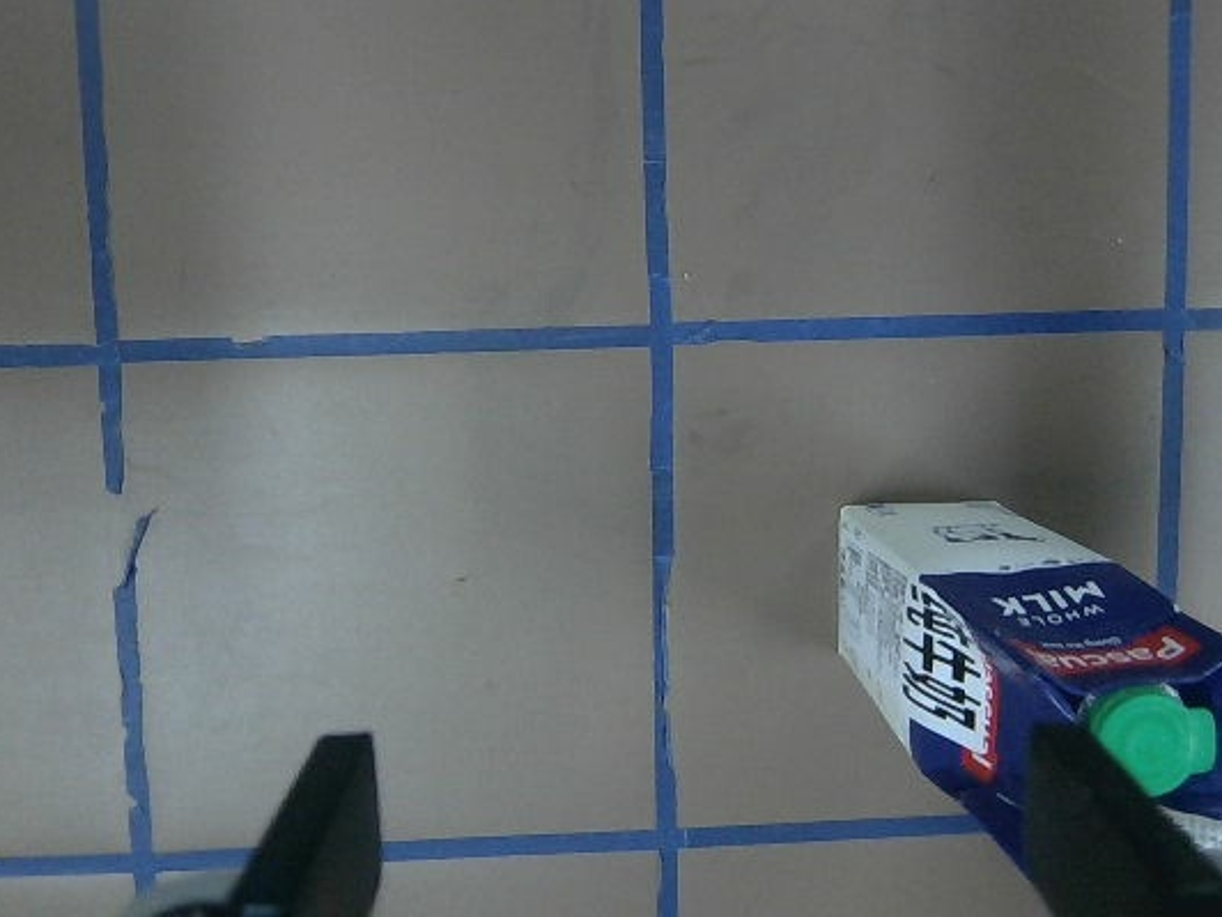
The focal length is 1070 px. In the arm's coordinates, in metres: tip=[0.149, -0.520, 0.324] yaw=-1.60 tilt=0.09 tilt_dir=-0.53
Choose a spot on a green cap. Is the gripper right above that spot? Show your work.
Green cap: pixel (1158, 738)
Spot straight below the gripper: (616, 467)
Offset right in the picture ≈ 0.148 m
Offset up in the picture ≈ -0.058 m
Picture right, in the arm's axes = (cos(yaw), sin(yaw)) = (cos(-1.60), sin(-1.60)) = (-0.029, -1.000)
Picture up, in the arm's axes = (-sin(yaw), cos(yaw)) = (1.000, -0.029)
Move = offset right × picture right + offset up × picture up = 0.148 × (-0.029, -1.000) + (-0.058) × (1.000, -0.029) = (-0.062, -0.146) m
Target = tip + move = (0.149, -0.520) + (-0.062, -0.146) = (0.087, -0.666) m
Length of the move = √((-0.062)² + (-0.146)²) = 0.159 m
Lined up (within 0.02 m)? 0.159 ≥ 0.02, so no
